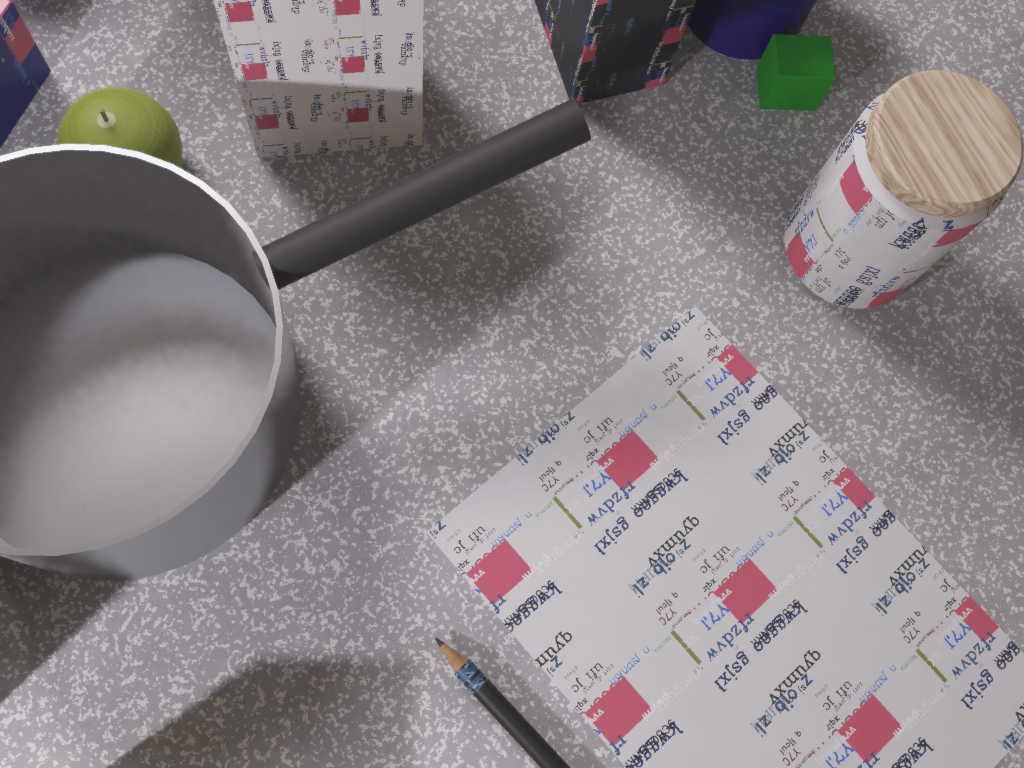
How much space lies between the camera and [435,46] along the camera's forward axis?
2.310 ft

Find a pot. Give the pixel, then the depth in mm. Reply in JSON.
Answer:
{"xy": [170, 343], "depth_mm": 630}

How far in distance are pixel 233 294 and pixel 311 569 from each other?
16.5cm

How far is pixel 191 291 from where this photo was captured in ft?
2.099

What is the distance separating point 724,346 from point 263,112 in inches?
11.72

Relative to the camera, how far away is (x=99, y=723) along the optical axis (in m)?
0.573

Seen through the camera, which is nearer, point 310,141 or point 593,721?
point 593,721

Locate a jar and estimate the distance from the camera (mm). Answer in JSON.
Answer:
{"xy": [903, 188], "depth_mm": 547}

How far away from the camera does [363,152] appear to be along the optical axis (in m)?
0.679

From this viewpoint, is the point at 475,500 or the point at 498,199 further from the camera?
the point at 498,199

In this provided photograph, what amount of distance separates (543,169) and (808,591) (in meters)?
0.295

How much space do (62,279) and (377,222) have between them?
21.9 centimetres

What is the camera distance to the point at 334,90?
612 millimetres

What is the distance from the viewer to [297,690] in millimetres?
585

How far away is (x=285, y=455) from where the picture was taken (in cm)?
60.4

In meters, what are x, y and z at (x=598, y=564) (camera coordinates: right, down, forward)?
(0.048, 0.100, 0.617)

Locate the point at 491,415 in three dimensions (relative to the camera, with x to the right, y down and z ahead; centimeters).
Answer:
(-1.2, 1.8, 63.7)

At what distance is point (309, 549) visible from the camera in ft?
1.992

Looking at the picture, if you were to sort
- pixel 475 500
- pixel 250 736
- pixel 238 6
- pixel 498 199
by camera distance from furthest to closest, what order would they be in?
pixel 498 199 > pixel 475 500 > pixel 250 736 > pixel 238 6
